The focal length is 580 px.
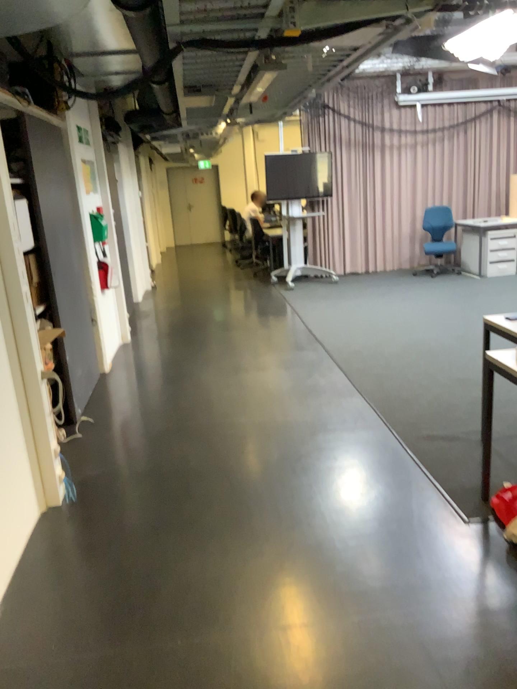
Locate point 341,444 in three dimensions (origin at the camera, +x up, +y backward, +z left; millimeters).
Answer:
(-648, -3490, -512)

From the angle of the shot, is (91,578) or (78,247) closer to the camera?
(91,578)

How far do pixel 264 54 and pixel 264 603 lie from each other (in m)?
2.20

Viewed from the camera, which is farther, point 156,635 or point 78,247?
point 78,247

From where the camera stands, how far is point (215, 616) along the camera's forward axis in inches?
85.0

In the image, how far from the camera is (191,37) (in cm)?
229

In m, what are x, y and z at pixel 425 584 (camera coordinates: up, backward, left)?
(-0.97, -2.26, -0.66)

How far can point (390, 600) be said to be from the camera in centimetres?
218

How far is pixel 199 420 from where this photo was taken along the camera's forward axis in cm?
400

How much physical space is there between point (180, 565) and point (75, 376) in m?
1.92

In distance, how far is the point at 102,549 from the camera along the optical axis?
2.62m

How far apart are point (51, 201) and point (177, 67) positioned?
5.44 ft

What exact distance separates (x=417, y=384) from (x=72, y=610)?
292 cm

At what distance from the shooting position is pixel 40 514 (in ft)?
9.43

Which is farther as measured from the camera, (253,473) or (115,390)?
(115,390)

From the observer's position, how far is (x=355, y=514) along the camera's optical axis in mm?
2754

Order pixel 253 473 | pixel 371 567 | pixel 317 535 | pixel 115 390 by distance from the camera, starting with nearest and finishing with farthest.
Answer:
pixel 371 567
pixel 317 535
pixel 253 473
pixel 115 390

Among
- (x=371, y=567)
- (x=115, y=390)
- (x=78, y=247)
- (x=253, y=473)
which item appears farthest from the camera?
(x=115, y=390)

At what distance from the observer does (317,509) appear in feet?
9.25

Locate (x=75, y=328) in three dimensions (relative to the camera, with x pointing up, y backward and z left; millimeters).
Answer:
(61, -4094, 1290)

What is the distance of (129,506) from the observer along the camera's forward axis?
2961 millimetres

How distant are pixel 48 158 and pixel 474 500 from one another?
3475 millimetres

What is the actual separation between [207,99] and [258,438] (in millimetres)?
2257
